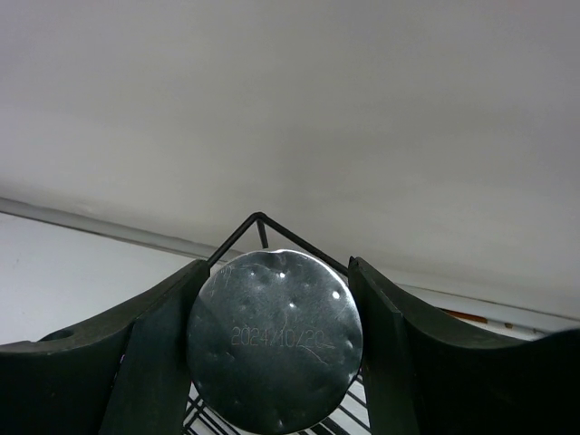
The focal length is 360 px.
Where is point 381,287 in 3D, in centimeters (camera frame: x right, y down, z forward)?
(3.0, 2.2, 11.8)

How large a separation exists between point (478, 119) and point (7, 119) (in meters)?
0.447

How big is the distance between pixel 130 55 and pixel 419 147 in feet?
0.730

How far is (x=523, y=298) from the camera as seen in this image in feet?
1.447

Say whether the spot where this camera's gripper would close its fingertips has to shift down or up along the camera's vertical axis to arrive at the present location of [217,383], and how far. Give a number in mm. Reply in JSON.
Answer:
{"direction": "down", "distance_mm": 24}

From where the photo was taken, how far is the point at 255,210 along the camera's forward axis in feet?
1.341

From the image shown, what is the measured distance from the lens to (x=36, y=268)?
0.495 meters

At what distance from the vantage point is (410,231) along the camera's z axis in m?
0.369

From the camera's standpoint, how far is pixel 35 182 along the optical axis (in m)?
0.489

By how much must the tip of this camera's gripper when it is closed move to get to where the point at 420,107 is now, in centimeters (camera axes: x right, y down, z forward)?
(9.0, -9.4, 8.7)

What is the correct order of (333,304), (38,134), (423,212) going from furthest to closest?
(38,134) → (423,212) → (333,304)

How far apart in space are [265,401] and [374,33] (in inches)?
7.65

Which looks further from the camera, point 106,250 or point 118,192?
point 106,250

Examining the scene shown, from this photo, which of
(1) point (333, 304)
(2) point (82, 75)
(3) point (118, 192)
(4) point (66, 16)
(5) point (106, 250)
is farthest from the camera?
(5) point (106, 250)

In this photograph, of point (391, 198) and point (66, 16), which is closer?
point (66, 16)

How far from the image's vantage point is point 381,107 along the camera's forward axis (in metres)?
0.244

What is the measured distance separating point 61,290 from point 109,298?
0.070 metres

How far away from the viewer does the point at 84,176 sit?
17.19 inches

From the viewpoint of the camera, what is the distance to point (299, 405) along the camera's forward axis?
0.095 meters

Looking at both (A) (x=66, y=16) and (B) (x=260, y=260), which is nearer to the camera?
(B) (x=260, y=260)

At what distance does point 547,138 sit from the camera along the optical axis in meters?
0.232

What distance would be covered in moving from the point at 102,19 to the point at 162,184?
19.5 cm

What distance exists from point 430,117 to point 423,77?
33 mm

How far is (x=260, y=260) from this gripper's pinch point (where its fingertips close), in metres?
0.041

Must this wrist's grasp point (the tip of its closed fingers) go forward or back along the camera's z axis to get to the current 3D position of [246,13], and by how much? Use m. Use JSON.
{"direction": "forward", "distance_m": 0.060}

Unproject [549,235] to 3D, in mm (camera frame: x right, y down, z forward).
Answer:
(232, 14, 319)

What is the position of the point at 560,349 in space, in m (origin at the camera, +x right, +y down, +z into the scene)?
(0.024, 0.012, 0.032)
